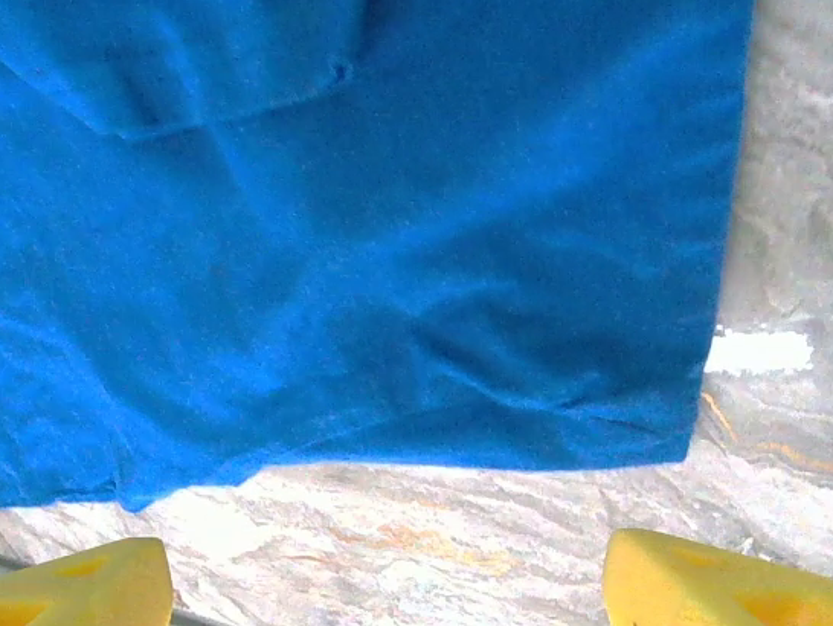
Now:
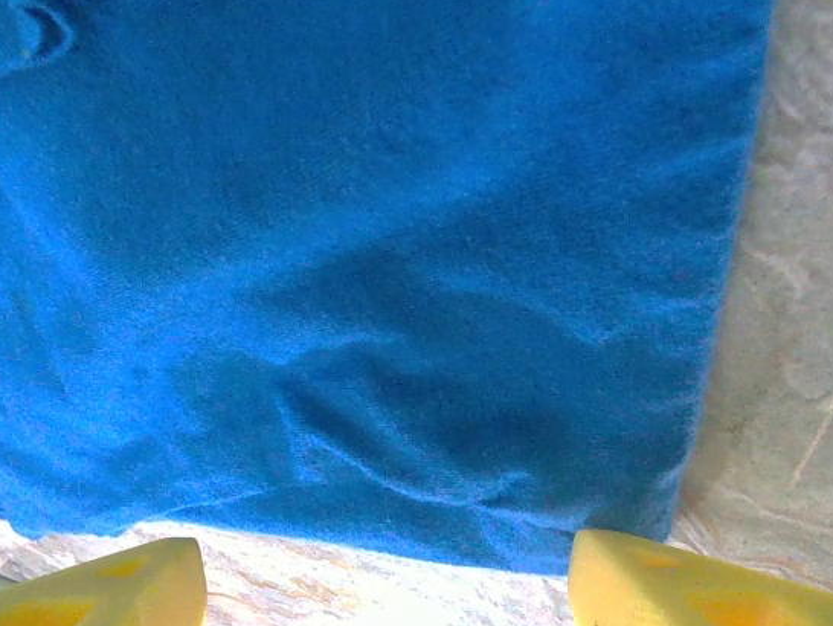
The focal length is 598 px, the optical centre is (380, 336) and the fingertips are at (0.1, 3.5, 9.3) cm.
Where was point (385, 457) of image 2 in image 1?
[495, 374]
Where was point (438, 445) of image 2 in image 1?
[536, 359]
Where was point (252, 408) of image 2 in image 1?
[385, 351]
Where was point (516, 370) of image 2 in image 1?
[591, 300]
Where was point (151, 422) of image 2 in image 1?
[299, 369]
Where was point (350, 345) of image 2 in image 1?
[474, 292]
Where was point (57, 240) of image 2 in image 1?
[284, 217]
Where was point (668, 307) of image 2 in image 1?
[694, 250]
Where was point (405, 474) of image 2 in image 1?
[509, 385]
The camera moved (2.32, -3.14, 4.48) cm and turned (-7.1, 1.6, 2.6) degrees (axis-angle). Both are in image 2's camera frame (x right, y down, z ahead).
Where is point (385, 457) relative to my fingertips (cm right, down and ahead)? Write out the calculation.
Same point in image 1: (495, 374)
Lens distortion: small
Without the rotation = (495, 374) rotated by (7.1, -1.6, -2.6) degrees = (478, 295)
Shift in y = 295 - 457 = -162 px
Pixels from centre = 295 - 336 = -41 px
Depth = (focal length · move down - pixels from centre · move ahead) / shift = (598 · (-3.14) - (-41) · 4.48) / (-162) = (-1877.72 - (-183.68)) / (-162) = -1694.04 / (-162) = 10.5 cm
Right of the camera = (x - centre x) · depth / focal length = (385 - 380) · 10.5 / 598 = 0.1 cm
Down from the camera = (y - centre y) · depth / focal length = (457 - 336) · 10.5 / 598 = 2.1 cm
From the fingertips = (right, down, depth) - fingertips = (0.1, 2.1, 10.5) - (0.1, 3.5, 9.3) = (0.0, -1.4, 1.2) cm
Between the fingers? no
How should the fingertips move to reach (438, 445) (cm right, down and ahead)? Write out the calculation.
Same point in image 1: (536, 359)
Lens distortion: small
Without the rotation = (536, 359) rotated by (7.1, -1.6, -2.6) degrees = (518, 278)
Shift in y = 278 - 445 = -167 px
Pixels from centre = 278 - 336 = -58 px
Depth = (focal length · move down - pixels from centre · move ahead) / shift = (598 · (-3.14) - (-58) · 4.48) / (-167) = (-1877.72 - (-259.84)) / (-167) = -1617.88 / (-167) = 9.7 cm
Right of the camera = (x - centre x) · depth / focal length = (438 - 380) · 9.7 / 598 = 0.9 cm
Down from the camera = (y - centre y) · depth / focal length = (445 - 336) · 9.7 / 598 = 1.8 cm
From the fingertips = (right, down, depth) - fingertips = (0.9, 1.8, 9.7) - (0.1, 3.5, 9.3) = (0.8, -1.7, 0.4) cm
Between the fingers? maybe
